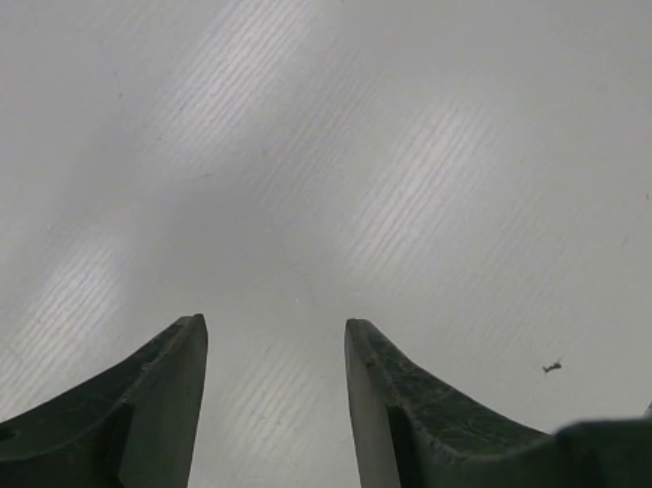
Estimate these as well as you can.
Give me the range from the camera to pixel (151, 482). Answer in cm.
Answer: It's about 9.5 cm away.
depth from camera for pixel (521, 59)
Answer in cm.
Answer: About 31.2 cm.
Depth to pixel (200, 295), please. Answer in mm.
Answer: It's 262 mm away.
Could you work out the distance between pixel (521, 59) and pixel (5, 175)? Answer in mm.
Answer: Approximately 263 mm.
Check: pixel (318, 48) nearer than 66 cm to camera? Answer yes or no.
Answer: Yes.
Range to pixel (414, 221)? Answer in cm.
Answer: I'd say 29.4 cm.
